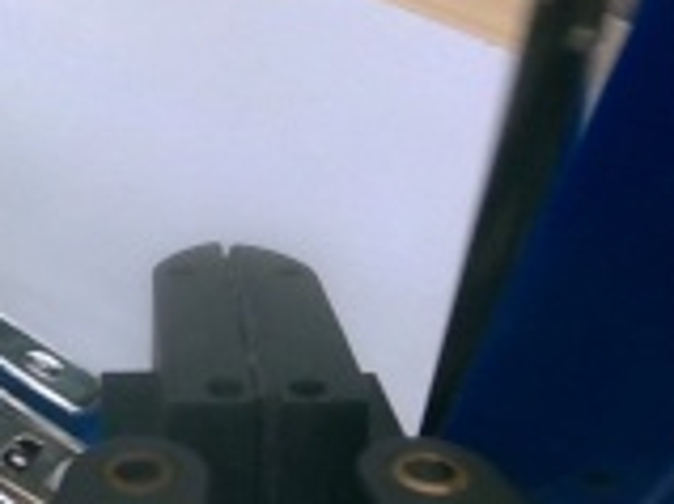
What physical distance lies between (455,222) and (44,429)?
12.9 cm

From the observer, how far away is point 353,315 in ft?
0.678

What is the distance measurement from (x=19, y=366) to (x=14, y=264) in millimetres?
47

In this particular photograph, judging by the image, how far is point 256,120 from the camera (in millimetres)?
251

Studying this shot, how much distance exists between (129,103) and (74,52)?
0.027 metres

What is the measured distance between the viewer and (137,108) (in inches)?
9.56

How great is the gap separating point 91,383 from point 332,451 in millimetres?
87

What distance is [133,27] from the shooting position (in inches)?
10.69

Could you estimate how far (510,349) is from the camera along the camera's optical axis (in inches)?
2.84

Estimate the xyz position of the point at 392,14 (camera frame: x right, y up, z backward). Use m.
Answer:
(0.016, 0.077, -0.310)

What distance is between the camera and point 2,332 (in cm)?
15.6

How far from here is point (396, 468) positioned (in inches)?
2.73

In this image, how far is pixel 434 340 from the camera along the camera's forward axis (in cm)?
20.7

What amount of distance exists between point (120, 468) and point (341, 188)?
0.174 meters

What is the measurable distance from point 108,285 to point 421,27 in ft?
0.517

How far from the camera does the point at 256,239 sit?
0.217 metres

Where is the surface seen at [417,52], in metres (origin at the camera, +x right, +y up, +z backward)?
(0.023, 0.061, -0.295)

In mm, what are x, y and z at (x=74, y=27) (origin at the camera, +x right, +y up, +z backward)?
(-78, 67, -265)
